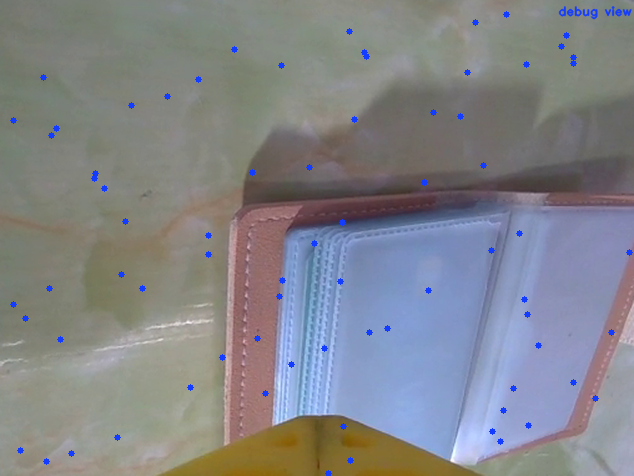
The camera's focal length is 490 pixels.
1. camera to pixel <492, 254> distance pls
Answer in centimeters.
13.6 cm.
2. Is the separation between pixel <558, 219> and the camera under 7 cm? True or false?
False.
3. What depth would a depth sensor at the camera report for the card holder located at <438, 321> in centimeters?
13.5 cm.
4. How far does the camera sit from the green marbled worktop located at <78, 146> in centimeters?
8.7 cm.
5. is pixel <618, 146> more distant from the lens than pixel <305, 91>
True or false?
True.
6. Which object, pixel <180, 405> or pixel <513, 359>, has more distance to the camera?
Pixel <513, 359>.
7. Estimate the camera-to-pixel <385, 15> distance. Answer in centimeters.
11.1 cm.
